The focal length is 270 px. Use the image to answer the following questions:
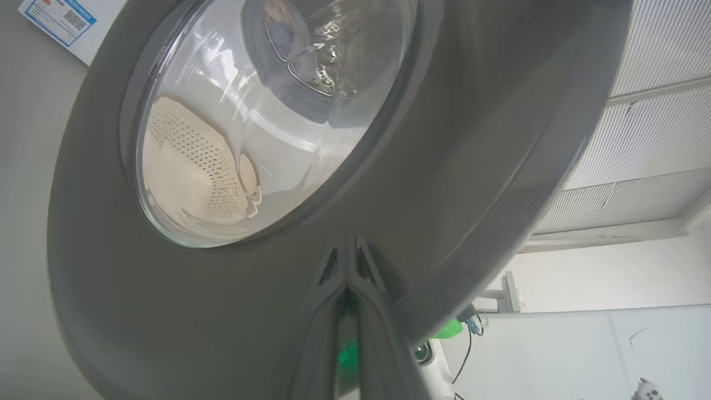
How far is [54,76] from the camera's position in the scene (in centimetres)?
42.8

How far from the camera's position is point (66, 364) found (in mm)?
374
